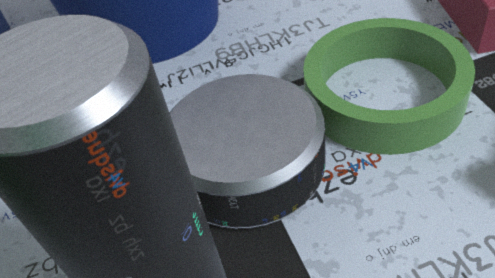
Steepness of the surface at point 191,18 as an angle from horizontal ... 81°
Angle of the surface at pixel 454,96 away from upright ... 89°
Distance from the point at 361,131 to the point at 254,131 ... 5.9 centimeters
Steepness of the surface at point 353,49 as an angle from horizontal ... 90°
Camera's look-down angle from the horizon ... 45°
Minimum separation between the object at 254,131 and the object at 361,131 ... 0.6 centimeters
